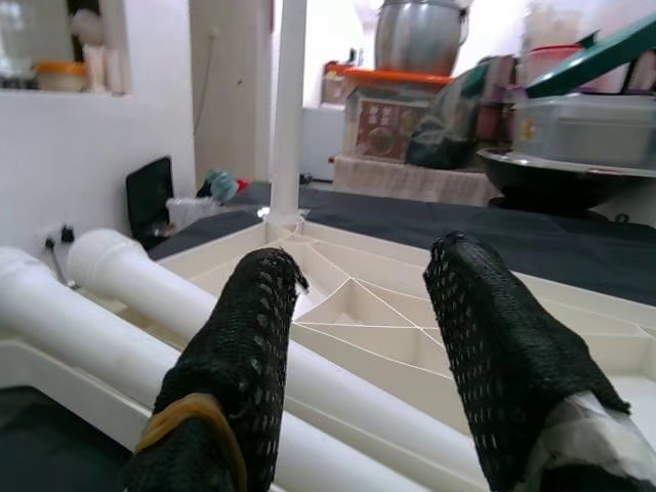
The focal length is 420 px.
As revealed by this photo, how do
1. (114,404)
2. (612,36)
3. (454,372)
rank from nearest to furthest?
(454,372), (114,404), (612,36)

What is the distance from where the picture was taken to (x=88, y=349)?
23.0 cm

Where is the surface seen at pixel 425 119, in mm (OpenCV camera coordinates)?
(288, -360, 1208)

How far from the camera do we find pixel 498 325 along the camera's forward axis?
2.60 inches

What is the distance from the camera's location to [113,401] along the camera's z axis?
0.727 feet

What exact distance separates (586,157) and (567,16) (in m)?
0.72

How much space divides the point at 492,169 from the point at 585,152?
0.625 ft

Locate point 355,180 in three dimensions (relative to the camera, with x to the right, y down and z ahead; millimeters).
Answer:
(89, -196, 1317)

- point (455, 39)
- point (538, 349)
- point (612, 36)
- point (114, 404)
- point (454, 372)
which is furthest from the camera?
point (455, 39)

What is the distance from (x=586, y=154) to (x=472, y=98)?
419 mm

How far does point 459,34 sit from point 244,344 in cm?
138.5

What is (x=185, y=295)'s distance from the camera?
26.5 centimetres

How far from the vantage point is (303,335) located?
0.27 meters

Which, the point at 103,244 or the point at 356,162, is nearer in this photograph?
the point at 103,244

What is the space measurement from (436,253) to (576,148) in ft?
3.08

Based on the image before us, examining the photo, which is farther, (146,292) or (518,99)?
(518,99)

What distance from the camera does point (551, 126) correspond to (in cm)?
87.0

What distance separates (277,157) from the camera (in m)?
0.50

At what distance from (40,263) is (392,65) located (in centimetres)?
120.1

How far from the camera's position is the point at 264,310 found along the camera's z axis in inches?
2.88

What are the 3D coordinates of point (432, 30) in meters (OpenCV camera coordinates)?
(0.305, -0.618, 1.200)

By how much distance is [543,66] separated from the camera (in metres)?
1.15

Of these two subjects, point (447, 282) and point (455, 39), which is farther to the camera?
point (455, 39)
